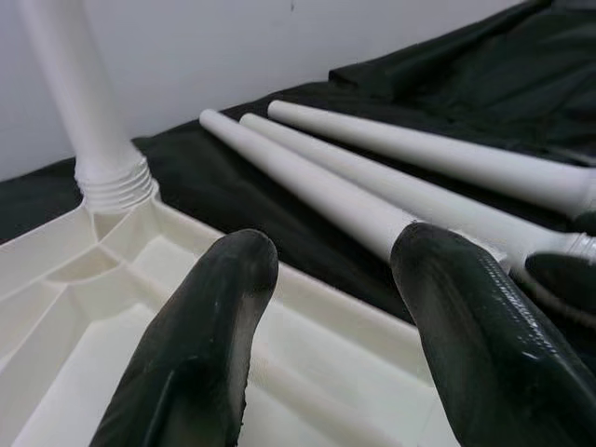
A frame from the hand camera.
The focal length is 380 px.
<question>Do you think point [203, 320] or point [409, 158] is closer to the camera? Reply in plain English.</question>
<answer>Between point [203, 320] and point [409, 158], the one more in the foreground is point [203, 320].</answer>
<question>How far are point [480, 99] and point [409, 158] from each other, in mm? Reply in plain English.</question>
<answer>A straight line from point [480, 99] to point [409, 158] would be 289 mm long.</answer>
<question>What's the length of the vector from point [203, 320] to point [142, 212], in mm? Reply in plain English.</question>
<answer>Point [203, 320] and point [142, 212] are 219 mm apart.</answer>
<question>What is the depth value of point [235, 251], in mm? Reply in plain English.</question>
<answer>From the lens, point [235, 251] is about 81 mm away.</answer>
<question>Which is at less depth: point [480, 99] or point [142, 212]? Reply in plain English.</question>
<answer>Looking at point [480, 99] and point [142, 212], the camera sits closer to point [142, 212].</answer>
<question>camera distance: point [540, 212] less than point [121, 132]?</question>
<answer>No.</answer>
<question>From point [235, 251], how far is point [121, 132], in mm? Reply in plain English.</question>
<answer>distance from point [235, 251] to point [121, 132] is roughly 202 mm</answer>
